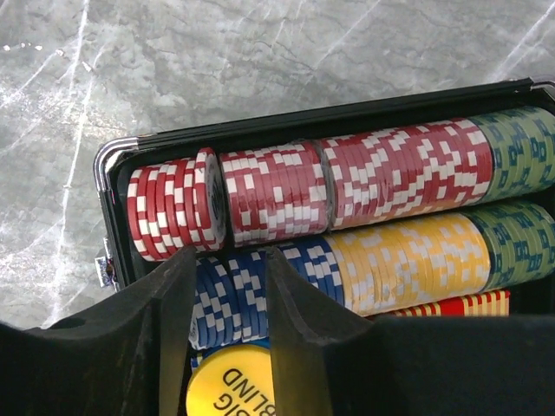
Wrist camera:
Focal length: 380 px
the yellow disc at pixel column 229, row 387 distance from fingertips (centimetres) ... 6.4
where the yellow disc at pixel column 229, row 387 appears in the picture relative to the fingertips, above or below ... below
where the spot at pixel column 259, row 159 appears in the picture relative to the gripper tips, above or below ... above
